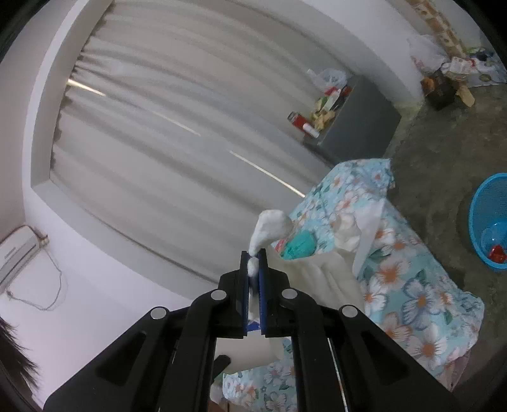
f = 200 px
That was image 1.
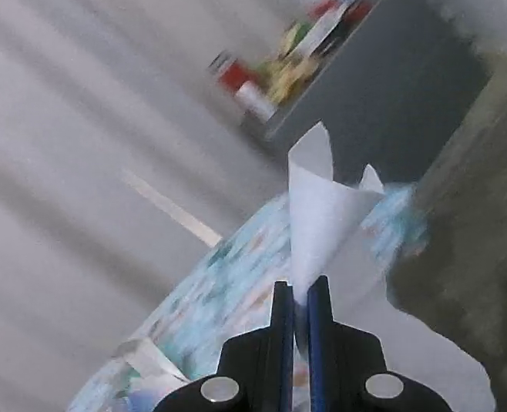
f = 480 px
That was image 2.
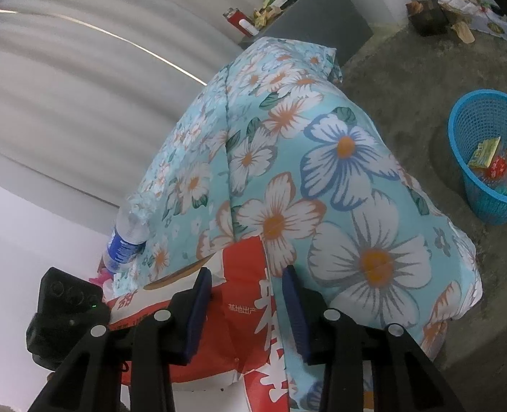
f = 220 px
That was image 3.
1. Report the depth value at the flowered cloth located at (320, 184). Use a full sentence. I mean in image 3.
From the lens, the flowered cloth located at (320, 184) is about 4.9 inches away.
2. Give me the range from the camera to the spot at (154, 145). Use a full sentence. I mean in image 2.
The estimated depth of the spot at (154, 145) from the camera is 48.8 inches.
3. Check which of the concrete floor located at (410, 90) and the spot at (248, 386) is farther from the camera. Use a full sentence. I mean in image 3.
Of the concrete floor located at (410, 90) and the spot at (248, 386), the one sitting further away is the concrete floor located at (410, 90).
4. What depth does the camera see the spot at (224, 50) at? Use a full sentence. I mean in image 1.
The range from the camera to the spot at (224, 50) is 37.8 inches.
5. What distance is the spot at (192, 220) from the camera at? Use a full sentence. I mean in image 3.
The estimated depth of the spot at (192, 220) from the camera is 8.3 inches.
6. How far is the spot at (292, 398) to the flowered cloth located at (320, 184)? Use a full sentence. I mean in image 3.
The segment joining the spot at (292, 398) and the flowered cloth located at (320, 184) has a length of 4.7 inches.
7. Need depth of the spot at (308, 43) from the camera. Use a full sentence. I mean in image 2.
Relative to the camera, the spot at (308, 43) sits at a depth of 44.2 inches.
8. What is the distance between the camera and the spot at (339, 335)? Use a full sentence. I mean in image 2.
The z-distance from the camera to the spot at (339, 335) is 3.9 inches.
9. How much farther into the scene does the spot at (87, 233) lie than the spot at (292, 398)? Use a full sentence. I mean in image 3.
Compared with the spot at (292, 398), the spot at (87, 233) is farther from the lens by 40.1 inches.
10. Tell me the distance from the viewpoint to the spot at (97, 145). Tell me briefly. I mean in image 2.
The spot at (97, 145) is at a depth of 47.3 inches.
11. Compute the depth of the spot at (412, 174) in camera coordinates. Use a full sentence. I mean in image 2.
The distance from the camera to the spot at (412, 174) comes out to 46.0 inches.
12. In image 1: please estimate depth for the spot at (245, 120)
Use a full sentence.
Relative to the camera, the spot at (245, 120) sits at a depth of 43.4 inches.
